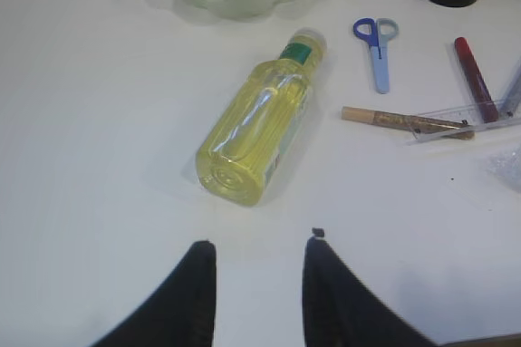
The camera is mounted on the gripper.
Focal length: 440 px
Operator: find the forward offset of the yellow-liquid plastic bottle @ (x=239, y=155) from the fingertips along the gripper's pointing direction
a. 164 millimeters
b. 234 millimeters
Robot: b.
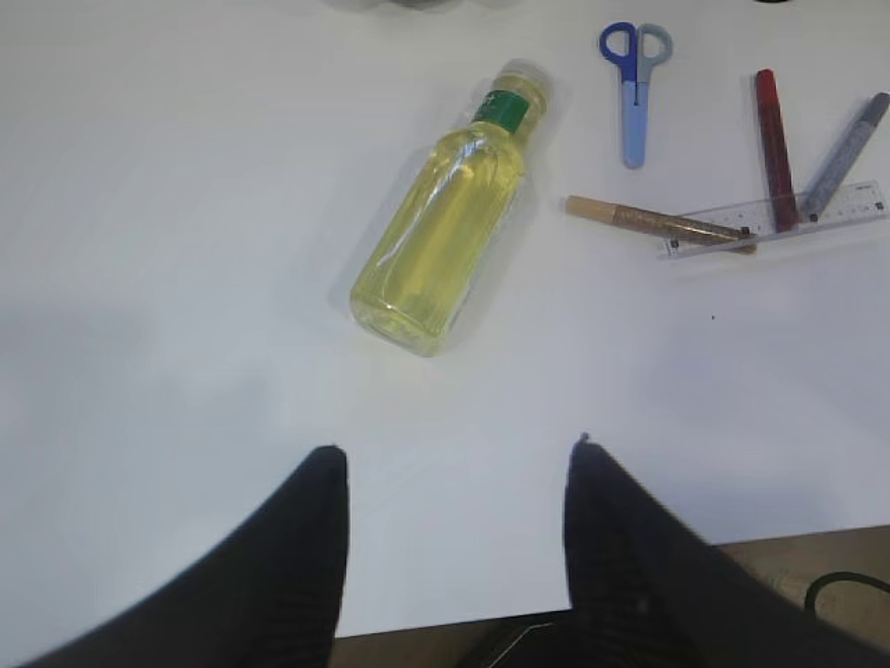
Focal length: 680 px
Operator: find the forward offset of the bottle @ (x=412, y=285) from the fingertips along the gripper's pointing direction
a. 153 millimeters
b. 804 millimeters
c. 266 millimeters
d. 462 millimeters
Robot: c.
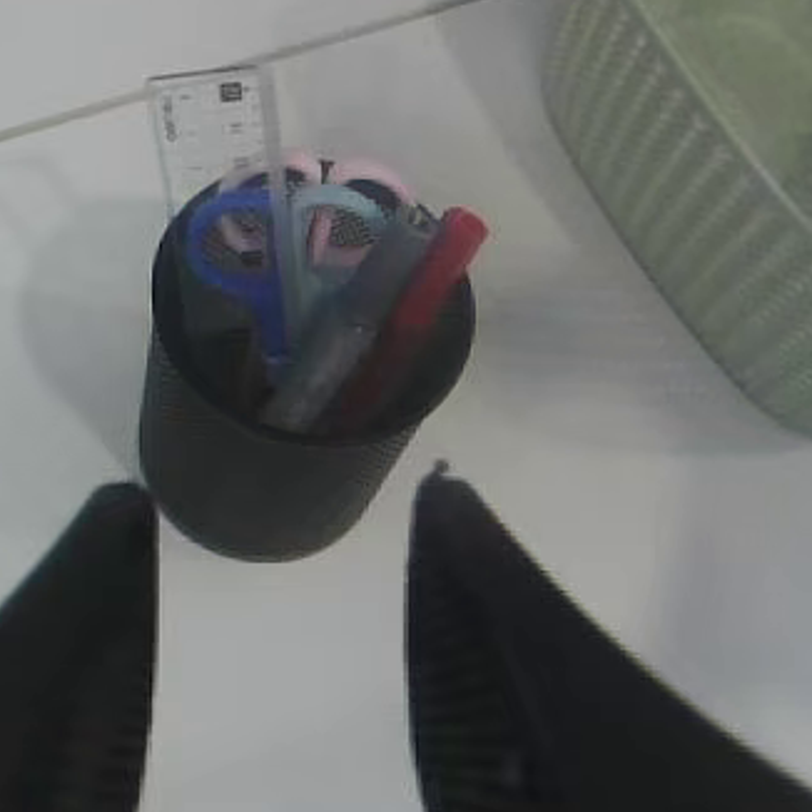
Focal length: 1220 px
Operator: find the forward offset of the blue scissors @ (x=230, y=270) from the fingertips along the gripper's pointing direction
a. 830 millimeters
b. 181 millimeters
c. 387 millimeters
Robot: b.
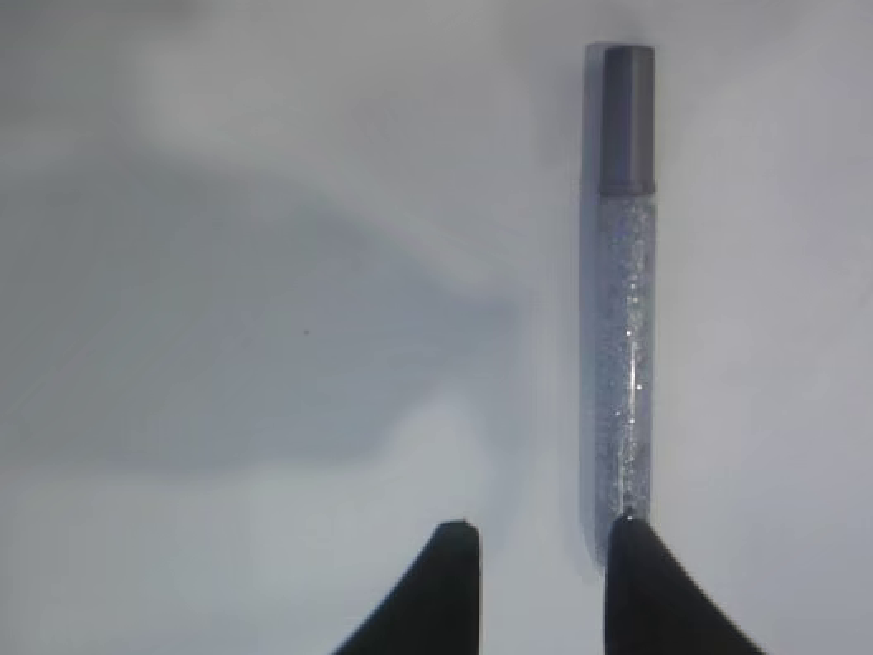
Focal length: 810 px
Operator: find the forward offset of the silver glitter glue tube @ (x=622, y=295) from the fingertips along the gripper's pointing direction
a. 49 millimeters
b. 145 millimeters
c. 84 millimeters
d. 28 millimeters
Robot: c.
